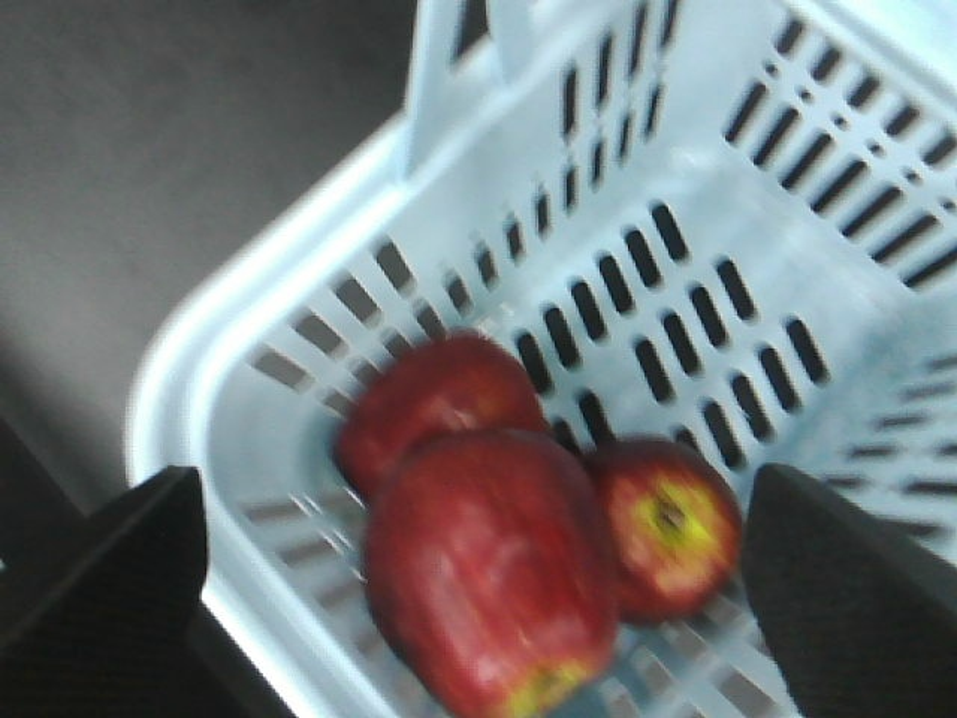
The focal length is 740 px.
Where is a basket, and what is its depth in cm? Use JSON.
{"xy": [682, 201], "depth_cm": 35.4}
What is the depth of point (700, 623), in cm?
27.6
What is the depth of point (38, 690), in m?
0.076
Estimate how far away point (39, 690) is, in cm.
7.6
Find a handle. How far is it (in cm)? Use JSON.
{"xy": [516, 48], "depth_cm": 20.8}
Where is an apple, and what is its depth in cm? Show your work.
Location: (489, 549)
Edges: (367, 579), (615, 569)
Size in pixels = sqrt((615 - 367)**2 + (579 - 569)**2) = 248 px
Physical size ~ 7.5 cm
Distance from the camera = focal length * physical size / size in pixels = 740 * 7.5 / 248 = 22.4 cm
